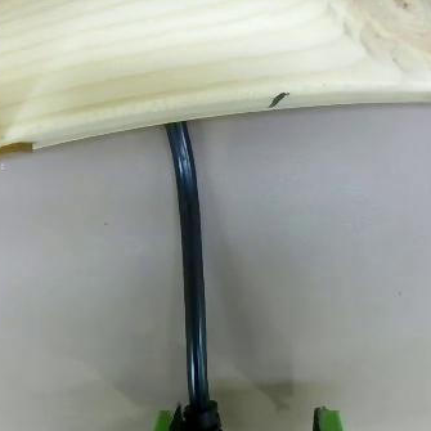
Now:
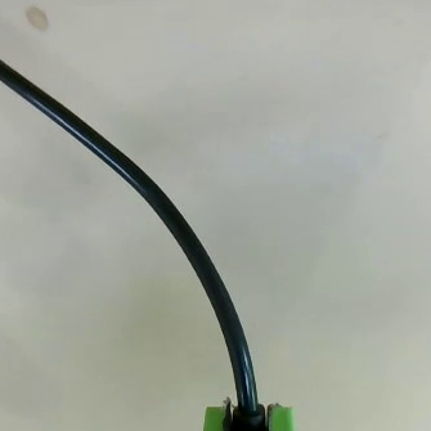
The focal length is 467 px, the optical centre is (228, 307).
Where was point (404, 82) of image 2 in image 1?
out of view
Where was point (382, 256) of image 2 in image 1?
out of view
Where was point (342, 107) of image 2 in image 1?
out of view
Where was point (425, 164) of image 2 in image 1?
out of view
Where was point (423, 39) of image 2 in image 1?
out of view
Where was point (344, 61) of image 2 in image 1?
out of view
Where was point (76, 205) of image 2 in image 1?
out of view
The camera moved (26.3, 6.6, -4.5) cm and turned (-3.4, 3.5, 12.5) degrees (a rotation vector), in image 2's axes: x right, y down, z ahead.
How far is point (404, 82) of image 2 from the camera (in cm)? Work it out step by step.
Match in image 1: out of view, so can't triangulate
Depth ≈ 24.0 cm
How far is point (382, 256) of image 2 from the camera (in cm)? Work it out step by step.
Match in image 1: out of view, so can't triangulate
Depth ≈ 27.4 cm
